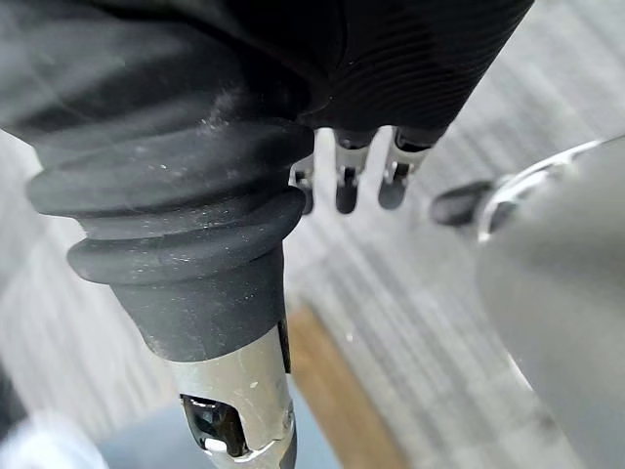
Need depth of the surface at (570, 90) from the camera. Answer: 45.0 centimetres
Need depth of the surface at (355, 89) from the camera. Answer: 7.6 centimetres
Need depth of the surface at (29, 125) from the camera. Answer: 4.2 centimetres
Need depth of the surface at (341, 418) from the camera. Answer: 59.3 centimetres
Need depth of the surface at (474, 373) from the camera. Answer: 54.9 centimetres
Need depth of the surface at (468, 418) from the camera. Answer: 56.3 centimetres
